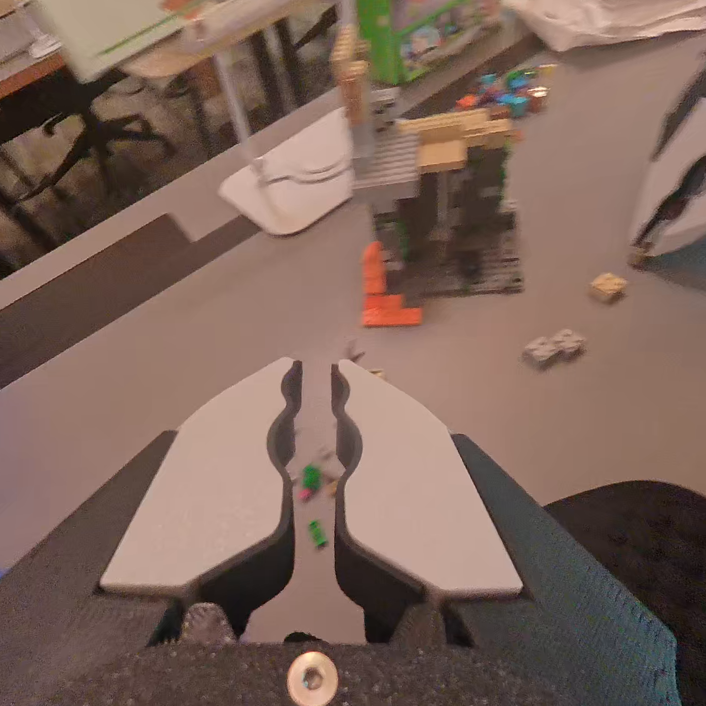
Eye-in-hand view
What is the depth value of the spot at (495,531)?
72mm

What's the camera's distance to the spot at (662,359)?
303mm

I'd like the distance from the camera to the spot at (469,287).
364mm

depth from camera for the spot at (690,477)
254mm

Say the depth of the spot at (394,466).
85mm

